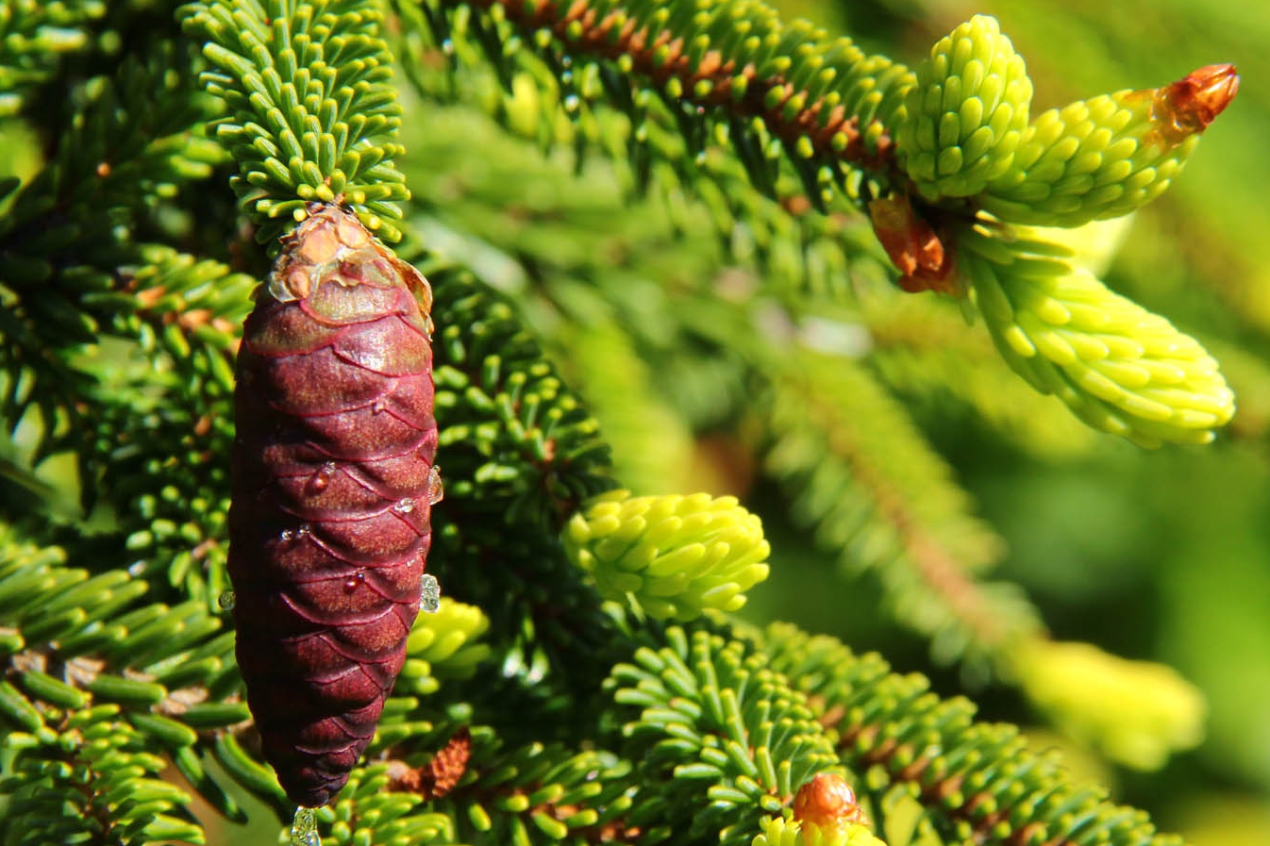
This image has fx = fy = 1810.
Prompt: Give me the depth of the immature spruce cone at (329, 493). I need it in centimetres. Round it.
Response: ~17 centimetres

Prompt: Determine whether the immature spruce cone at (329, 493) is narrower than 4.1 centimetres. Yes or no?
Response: Yes

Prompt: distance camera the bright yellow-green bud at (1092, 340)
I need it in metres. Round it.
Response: ~0.19 metres

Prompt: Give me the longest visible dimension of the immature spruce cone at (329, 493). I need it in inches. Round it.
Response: ~2 inches

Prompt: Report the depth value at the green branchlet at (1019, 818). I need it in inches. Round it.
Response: ~8 inches

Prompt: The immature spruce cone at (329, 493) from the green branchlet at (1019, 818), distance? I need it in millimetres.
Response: ~86 millimetres

